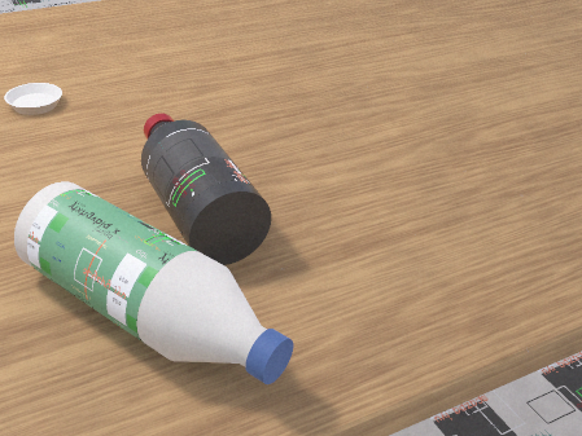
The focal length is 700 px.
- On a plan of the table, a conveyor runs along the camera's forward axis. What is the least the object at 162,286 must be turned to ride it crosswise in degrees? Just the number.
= 36
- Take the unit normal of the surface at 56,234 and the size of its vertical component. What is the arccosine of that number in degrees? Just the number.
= 45
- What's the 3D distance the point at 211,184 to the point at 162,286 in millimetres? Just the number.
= 111
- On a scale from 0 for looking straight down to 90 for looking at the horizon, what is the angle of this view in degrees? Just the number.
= 54
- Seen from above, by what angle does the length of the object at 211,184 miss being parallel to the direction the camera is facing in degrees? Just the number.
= 30
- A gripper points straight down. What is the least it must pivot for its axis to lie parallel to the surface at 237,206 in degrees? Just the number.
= 0
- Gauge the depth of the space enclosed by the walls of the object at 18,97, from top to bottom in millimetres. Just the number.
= 9
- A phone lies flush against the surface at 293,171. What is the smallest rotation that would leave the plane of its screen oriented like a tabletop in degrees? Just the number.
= 0
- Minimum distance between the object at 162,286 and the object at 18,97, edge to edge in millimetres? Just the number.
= 225
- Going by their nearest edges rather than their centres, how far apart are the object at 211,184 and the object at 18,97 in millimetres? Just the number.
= 144
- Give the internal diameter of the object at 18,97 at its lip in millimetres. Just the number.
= 56
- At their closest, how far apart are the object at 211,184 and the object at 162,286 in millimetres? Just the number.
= 18
